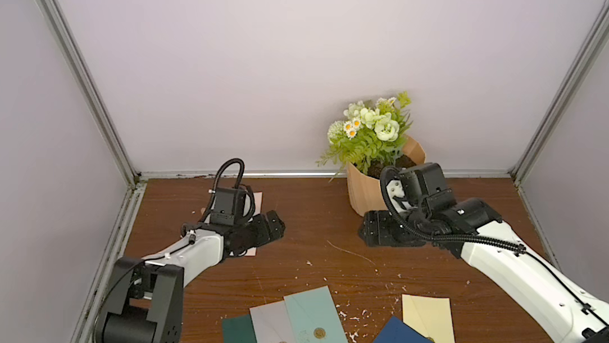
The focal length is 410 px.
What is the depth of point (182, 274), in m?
0.55
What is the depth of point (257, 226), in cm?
91.0
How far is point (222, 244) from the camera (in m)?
0.73
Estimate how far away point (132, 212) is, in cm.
118.6
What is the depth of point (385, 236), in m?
0.74
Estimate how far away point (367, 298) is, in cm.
98.0
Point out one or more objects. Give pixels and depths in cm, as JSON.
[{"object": "mint green envelope", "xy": [325, 337], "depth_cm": 91.1}, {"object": "artificial green flower plant", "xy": [376, 149], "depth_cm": 89.1}]
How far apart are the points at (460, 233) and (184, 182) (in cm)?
91.7
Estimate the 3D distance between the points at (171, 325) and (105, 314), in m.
0.09
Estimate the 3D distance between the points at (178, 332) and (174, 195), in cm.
70.5
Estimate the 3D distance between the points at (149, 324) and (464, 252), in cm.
43.7
